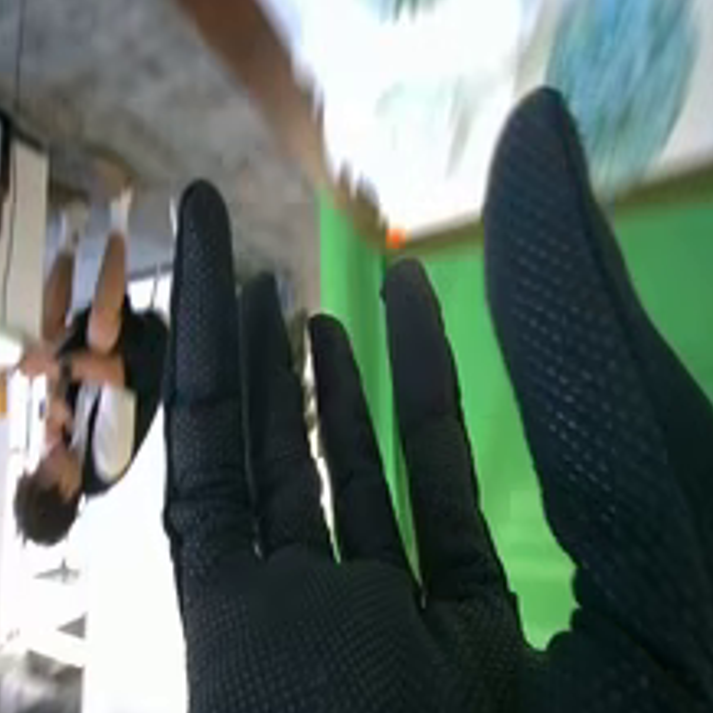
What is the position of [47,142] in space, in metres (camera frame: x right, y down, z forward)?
(-1.503, -0.587, 1.783)

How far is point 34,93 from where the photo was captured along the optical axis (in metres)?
1.575

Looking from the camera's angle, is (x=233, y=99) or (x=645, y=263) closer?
(x=645, y=263)

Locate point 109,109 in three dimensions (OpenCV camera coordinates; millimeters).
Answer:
(-1103, -621, 1639)

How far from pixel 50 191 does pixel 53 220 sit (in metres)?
0.094

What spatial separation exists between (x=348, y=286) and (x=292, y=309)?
1.745 m

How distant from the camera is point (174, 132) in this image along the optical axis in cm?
174.5

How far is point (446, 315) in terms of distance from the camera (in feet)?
3.844

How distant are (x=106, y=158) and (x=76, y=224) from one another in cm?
40.8

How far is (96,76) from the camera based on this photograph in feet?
4.972

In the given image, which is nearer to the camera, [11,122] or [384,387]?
[384,387]

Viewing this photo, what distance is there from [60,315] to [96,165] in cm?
50.2

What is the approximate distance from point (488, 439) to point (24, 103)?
2080mm

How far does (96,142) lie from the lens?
1.783 meters

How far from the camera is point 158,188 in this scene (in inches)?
80.85

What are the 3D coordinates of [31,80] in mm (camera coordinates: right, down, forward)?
(-1357, -649, 1533)

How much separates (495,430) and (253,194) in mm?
1580

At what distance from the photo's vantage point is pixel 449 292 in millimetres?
1173

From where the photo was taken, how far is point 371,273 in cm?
126.6

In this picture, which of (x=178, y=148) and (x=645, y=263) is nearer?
(x=645, y=263)

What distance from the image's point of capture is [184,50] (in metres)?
1.434
